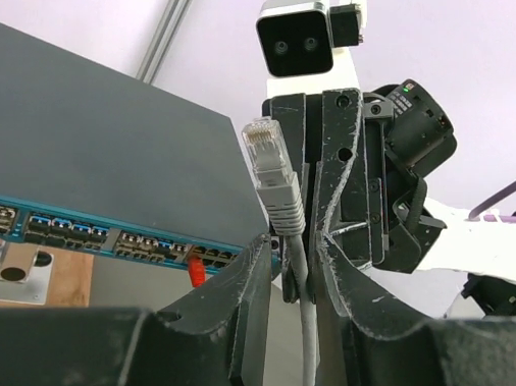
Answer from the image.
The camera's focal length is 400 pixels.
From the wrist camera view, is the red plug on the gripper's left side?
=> yes
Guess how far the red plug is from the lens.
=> 37.0 centimeters
